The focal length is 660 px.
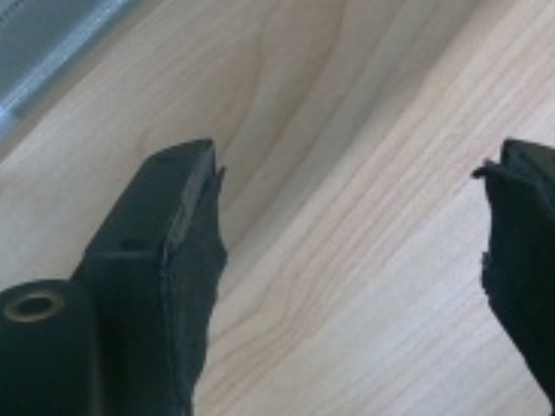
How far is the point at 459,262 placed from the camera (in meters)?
0.217

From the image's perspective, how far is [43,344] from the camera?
2.78 inches

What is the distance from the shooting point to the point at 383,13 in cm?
22.0

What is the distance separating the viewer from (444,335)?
0.216 meters

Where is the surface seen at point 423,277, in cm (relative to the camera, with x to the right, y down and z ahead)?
(4.9, 2.3, 21.7)

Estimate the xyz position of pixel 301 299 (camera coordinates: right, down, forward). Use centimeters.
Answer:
(0.8, 3.0, 21.6)

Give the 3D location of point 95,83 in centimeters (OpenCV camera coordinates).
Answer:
(-5.9, -4.0, 21.8)

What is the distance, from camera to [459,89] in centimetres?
21.9

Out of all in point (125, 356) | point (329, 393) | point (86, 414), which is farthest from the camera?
point (329, 393)

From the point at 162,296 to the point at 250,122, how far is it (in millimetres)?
142

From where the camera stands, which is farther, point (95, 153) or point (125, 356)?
point (95, 153)

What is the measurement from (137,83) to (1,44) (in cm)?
4.5

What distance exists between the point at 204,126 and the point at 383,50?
65 mm

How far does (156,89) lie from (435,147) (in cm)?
9.4

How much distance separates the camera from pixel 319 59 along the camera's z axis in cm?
21.9

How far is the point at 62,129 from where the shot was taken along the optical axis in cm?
21.7

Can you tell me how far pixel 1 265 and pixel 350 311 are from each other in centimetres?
11.3

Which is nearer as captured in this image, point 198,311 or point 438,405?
point 198,311

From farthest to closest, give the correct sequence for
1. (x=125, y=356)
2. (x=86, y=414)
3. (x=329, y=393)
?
(x=329, y=393) → (x=125, y=356) → (x=86, y=414)

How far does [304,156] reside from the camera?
8.57 inches

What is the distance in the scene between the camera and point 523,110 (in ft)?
0.720

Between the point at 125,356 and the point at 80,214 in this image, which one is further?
the point at 80,214

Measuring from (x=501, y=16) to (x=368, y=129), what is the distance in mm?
60
